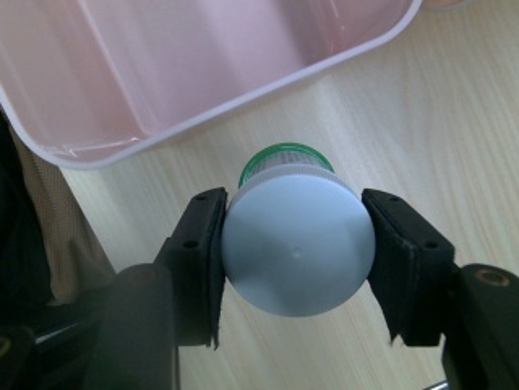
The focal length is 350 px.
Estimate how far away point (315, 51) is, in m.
0.244
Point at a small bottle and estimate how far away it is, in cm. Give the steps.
Location: (297, 229)
Opposite edges: (229, 206), (372, 261)
Apparent span = √((372 − 229)² + (261 − 206)²) = 153 px
Physical span ≈ 3.6 cm
Depth = focal length × physical span ÷ apparent span = 350 × 3.6 ÷ 153 = 8.2 cm
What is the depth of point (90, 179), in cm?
25.6
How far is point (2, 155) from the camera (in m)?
0.301
